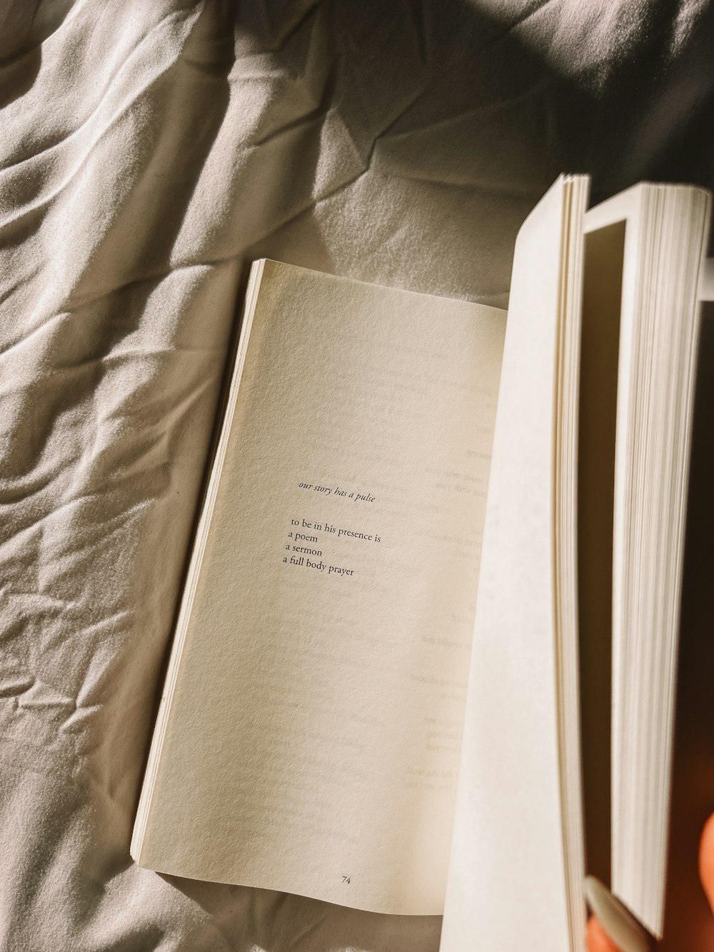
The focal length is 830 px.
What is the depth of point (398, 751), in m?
0.270
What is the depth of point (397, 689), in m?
0.272
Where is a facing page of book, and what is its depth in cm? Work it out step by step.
Pixel: (331, 599)
Edges: (288, 889), (379, 289)
Apparent span = √((379 - 288)² + (889 - 289)²) = 607 px
Actual span ≈ 19.8 cm
Depth = focal length × actual span / apparent span = 830 × 19.8 / 607 = 27.1 cm
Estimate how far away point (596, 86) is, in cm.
27.9
